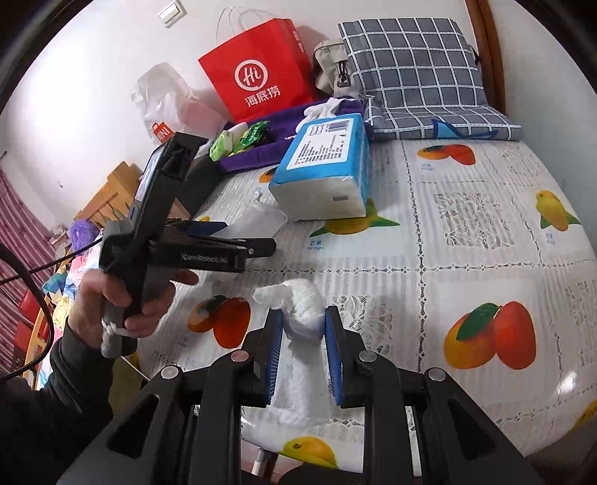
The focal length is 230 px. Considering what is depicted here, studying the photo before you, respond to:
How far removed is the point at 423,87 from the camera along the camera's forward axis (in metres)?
0.310

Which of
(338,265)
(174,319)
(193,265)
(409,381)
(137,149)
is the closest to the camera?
(409,381)

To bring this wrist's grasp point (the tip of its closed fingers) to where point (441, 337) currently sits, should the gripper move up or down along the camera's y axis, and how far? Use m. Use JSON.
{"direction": "down", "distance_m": 0.021}

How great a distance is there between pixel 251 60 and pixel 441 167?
18.57 inches

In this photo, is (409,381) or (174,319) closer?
(409,381)

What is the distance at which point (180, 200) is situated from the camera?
342 mm

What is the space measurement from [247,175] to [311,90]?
0.282 metres

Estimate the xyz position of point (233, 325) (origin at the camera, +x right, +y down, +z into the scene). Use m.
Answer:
(-0.066, 0.067, 0.202)

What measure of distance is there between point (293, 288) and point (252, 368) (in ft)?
0.208

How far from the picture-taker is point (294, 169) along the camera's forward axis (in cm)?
22.1

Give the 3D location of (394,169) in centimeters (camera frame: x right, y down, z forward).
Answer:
(11.2, -10.4, 25.6)

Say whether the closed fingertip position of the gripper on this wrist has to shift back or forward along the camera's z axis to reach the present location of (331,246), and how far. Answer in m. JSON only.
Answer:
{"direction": "forward", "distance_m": 0.087}

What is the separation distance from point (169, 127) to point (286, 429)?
2.184 ft

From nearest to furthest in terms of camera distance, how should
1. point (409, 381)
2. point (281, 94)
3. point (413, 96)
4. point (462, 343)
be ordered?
point (409, 381) < point (462, 343) < point (413, 96) < point (281, 94)

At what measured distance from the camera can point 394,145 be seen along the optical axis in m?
0.288

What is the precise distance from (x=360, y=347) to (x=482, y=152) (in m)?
0.319

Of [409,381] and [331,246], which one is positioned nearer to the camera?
[409,381]

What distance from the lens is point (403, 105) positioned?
343 mm

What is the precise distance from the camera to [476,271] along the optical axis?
0.147 m

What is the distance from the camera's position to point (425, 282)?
16.0cm

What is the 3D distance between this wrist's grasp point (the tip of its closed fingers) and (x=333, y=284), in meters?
0.068

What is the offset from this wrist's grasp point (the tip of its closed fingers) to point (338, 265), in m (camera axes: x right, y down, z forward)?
(0.030, -0.026, 0.072)

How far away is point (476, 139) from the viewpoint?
0.240m

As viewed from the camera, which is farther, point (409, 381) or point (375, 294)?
point (375, 294)

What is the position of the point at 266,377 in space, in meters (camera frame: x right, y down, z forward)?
(-0.012, 0.040, 0.066)

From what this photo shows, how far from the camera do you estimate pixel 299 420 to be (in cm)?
12.4

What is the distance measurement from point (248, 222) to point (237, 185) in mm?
121
